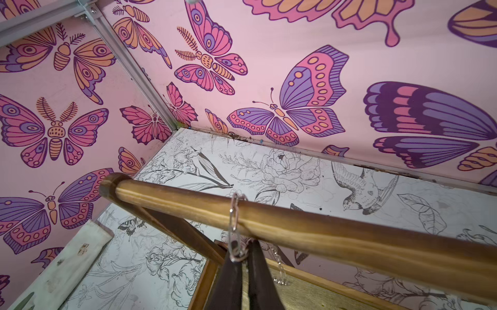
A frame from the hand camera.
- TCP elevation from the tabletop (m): 0.234
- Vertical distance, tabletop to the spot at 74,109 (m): 0.211
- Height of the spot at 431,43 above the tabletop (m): 0.197
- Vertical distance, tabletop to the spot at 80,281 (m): 0.000
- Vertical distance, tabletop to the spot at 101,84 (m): 0.222
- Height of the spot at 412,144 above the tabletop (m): 0.043
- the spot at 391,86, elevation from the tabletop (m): 0.145
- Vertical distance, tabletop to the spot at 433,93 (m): 0.134
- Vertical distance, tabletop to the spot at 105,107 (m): 0.171
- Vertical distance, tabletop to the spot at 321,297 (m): 0.000
